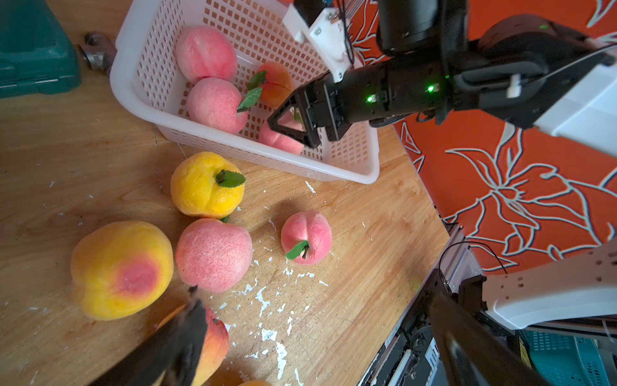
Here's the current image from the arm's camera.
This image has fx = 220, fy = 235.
For alignment with the leaf at pixel [228, 179], would you move the gripper left or right?
left
Determine the axial distance between the fingertips and the basket at pixel [151, 87].
around 8.2 inches
How much more must the gripper move forward for its fingers to be level with the leaf at pixel [228, 179]?
around 6.4 inches
how much to nudge the hand left or right for the basket at pixel [151, 87]
7.3 inches left
How far is the basket at pixel [151, 87] from the tool's pointing line, up or down, in the wrist camera image?
2.8 inches up
